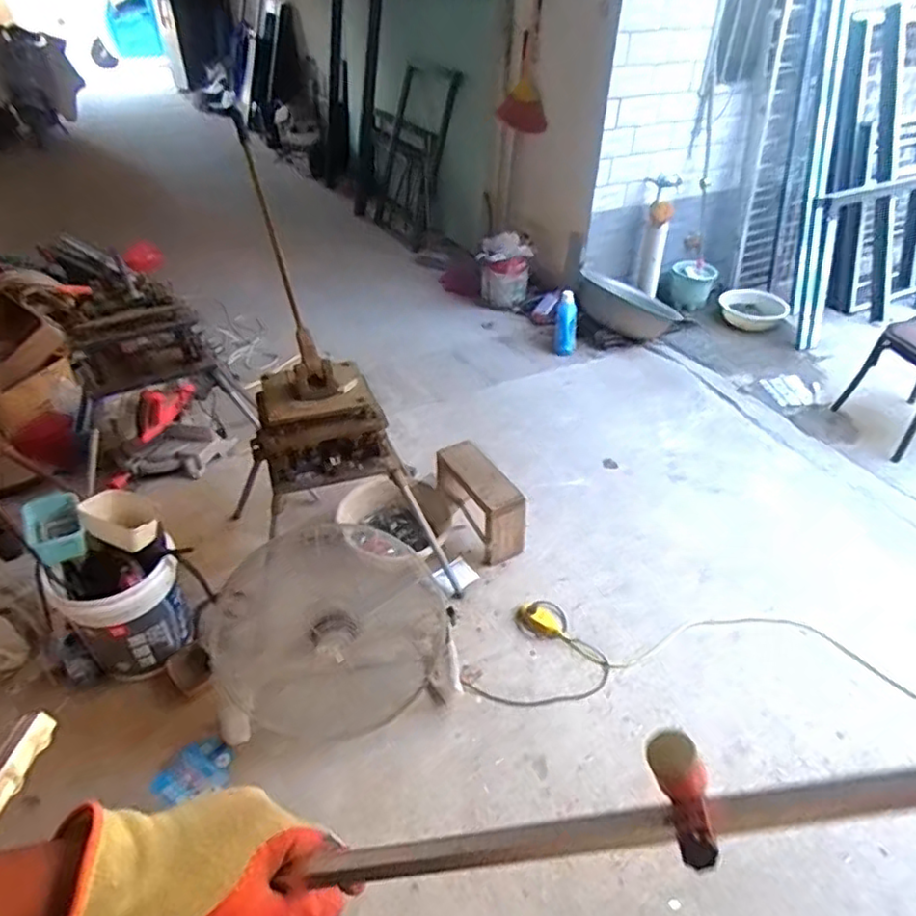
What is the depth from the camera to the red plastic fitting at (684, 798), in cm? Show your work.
Edge pixels: (663, 729), (712, 867)
Physical size across the view ≈ 8.2 cm
Size in the image = sqrt((712 - 663)^2 + (867 - 729)^2) = 146 px
Focal length ≈ 640 px
Distance = focal length * physical size / size in the image = 640 * 8.2 / 146 = 35.9 cm
